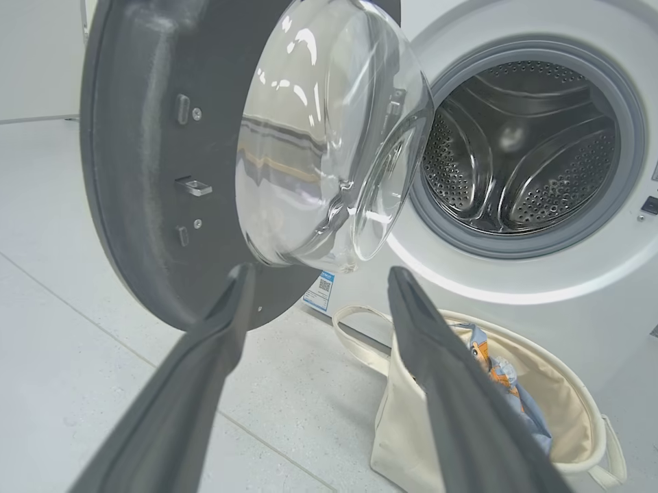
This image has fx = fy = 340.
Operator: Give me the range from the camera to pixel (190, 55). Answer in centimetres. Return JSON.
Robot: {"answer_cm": 16.9}
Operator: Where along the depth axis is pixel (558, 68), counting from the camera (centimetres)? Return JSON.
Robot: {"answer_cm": 43.1}
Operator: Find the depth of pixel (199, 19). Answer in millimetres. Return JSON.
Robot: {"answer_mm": 165}
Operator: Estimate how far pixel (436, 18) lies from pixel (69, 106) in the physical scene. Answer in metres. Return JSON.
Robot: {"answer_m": 1.843}
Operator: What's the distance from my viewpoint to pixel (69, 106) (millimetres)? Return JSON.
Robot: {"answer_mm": 1578}
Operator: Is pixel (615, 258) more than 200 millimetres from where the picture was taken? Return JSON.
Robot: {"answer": true}
